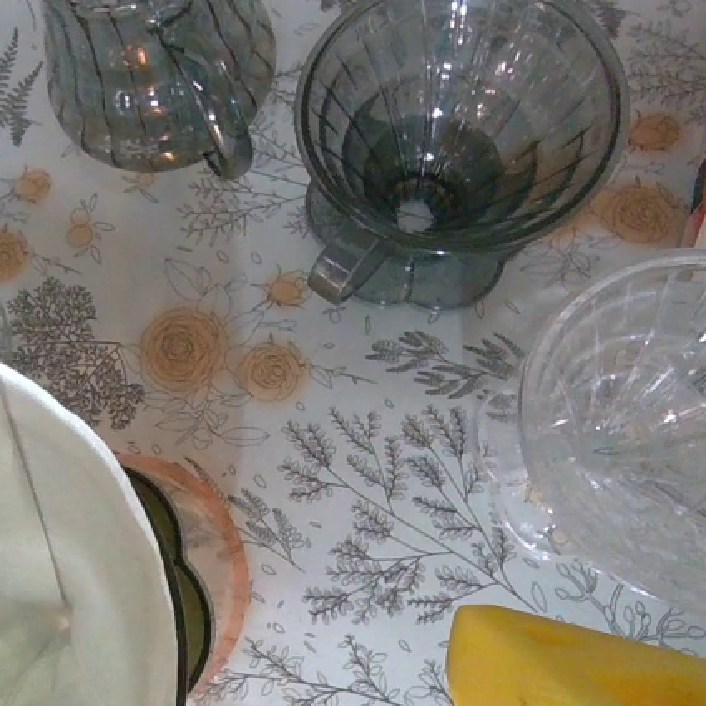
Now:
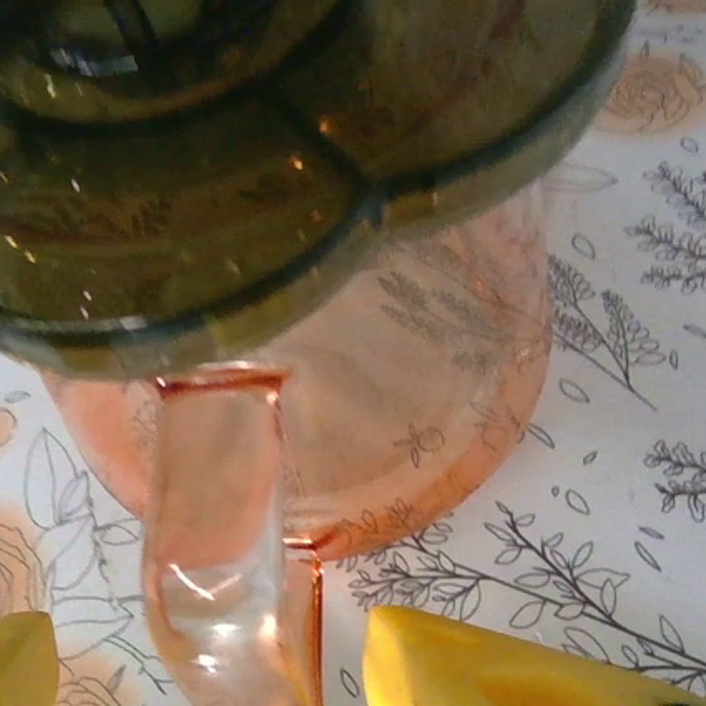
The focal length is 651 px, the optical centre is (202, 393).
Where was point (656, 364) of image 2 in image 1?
[301, 547]
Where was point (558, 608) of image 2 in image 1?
[279, 681]
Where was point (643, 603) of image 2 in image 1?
[310, 669]
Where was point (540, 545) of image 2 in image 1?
[267, 654]
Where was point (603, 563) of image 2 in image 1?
[293, 655]
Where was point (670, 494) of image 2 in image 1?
[314, 614]
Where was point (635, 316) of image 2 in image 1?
[289, 521]
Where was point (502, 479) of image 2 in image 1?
[245, 625]
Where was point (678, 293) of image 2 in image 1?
[305, 503]
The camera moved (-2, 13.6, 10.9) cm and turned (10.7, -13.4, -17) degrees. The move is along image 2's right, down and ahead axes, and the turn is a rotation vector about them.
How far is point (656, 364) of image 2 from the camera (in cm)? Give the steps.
Match in image 1: (301, 547)
Lens distortion: too large to triangulate
Estimated depth ≈ 13.0 cm
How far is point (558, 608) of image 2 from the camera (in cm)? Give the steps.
Match in image 1: (279, 681)
Lens distortion: small
Without the rotation = (279, 681) rotated by (-10.7, 13.4, 17) degrees = (333, 894)
Parallax in y = 894 - 608 = 286 px
Pixels from centre = 894 - 393 = 501 px
Depth = (focal length * move down - pixels from centre * move ahead) / parallax = (651 * 13.6 - 501 * 10.9) / 286 = (8853.6 - 5460.9) / 286 = 3392.7 / 286 = 11.9 cm
